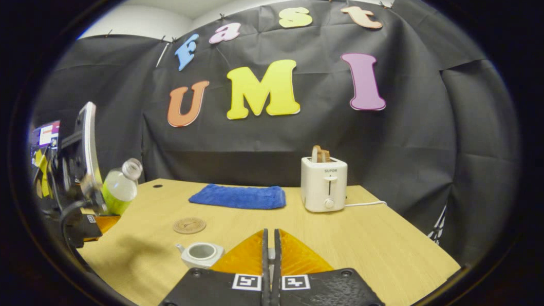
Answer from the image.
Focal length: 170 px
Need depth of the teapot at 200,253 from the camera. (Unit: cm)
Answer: I'd estimate 19.1 cm.
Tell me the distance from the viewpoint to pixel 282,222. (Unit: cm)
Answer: That's 40.4 cm.
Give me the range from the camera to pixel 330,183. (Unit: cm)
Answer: Maybe 42.8 cm.
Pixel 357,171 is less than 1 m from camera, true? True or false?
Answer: true
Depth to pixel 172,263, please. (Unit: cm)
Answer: Its depth is about 19.3 cm.
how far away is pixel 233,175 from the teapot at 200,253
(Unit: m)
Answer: Roughly 0.586 m in a straight line.
